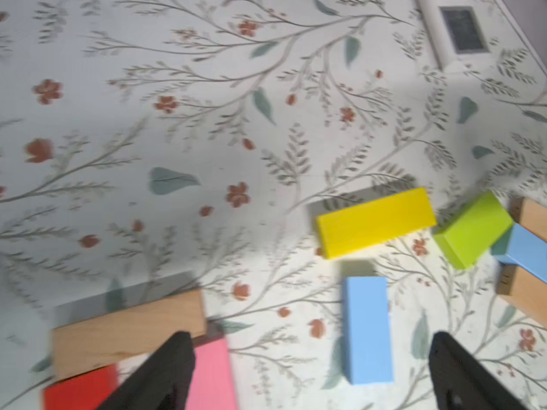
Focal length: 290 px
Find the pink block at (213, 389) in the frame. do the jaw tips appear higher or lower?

In the frame, the jaw tips appear higher than the pink block at (213, 389).

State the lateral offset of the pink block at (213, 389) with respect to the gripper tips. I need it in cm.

I'd say 5.3 cm to the left.

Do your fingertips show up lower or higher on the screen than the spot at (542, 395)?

The fingertips are higher in the picture.

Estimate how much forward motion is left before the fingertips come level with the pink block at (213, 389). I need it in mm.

Roughly 34 mm.

